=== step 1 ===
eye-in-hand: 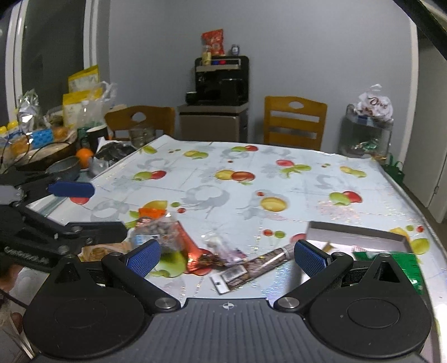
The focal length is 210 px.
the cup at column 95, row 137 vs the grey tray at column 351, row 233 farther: The cup
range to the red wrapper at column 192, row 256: 29cm
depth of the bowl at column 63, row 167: 51cm
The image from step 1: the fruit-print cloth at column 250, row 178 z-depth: 52cm
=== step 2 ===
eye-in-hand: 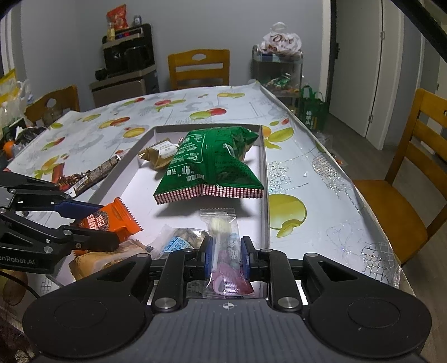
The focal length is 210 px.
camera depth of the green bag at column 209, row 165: 20cm
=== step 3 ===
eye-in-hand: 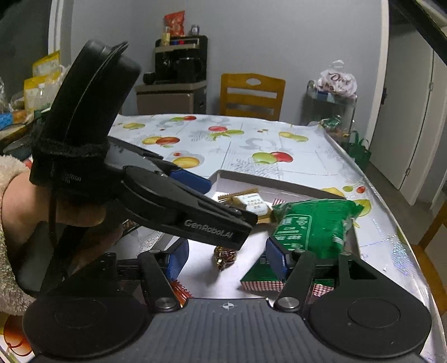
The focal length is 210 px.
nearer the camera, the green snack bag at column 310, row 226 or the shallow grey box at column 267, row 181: The green snack bag
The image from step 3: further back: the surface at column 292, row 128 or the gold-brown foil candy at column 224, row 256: The surface at column 292, row 128
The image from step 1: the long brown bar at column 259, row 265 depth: 26cm
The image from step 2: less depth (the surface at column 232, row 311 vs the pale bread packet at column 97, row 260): The surface at column 232, row 311
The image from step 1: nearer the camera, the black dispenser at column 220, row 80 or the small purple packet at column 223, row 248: The small purple packet
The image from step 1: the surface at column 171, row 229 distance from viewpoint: 31cm
